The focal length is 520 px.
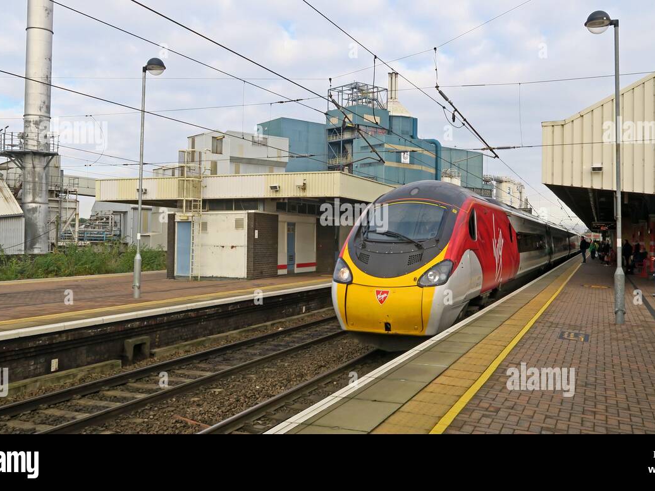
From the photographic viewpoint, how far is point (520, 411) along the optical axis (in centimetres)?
517

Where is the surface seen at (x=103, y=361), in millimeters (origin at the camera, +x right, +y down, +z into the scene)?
(-4518, 2338, 10703)

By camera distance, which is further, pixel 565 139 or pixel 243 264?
pixel 243 264

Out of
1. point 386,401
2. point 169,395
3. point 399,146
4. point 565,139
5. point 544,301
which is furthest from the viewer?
point 399,146

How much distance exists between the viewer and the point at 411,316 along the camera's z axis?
8579mm

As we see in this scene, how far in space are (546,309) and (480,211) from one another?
3.32 meters

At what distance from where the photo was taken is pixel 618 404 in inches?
214

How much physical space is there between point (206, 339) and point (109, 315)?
2630mm

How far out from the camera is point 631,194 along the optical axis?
19869mm

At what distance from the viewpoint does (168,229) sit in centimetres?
2418

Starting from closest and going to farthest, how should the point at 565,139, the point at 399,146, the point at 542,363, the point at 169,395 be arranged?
the point at 542,363 < the point at 169,395 < the point at 565,139 < the point at 399,146

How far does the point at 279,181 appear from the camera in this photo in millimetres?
22073

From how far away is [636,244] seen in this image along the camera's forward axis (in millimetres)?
29017

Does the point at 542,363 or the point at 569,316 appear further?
the point at 569,316

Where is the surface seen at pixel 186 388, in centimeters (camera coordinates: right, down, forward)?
(-237, 242, 889)

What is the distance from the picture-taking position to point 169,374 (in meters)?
10.1

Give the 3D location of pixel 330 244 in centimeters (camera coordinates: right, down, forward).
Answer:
(17, -7, 2703)

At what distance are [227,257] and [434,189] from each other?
13607 millimetres

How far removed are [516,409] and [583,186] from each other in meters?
15.3

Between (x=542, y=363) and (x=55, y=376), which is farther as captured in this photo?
(x=55, y=376)

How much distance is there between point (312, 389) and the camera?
342 inches

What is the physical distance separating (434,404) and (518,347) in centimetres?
353

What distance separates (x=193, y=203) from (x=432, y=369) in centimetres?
1849
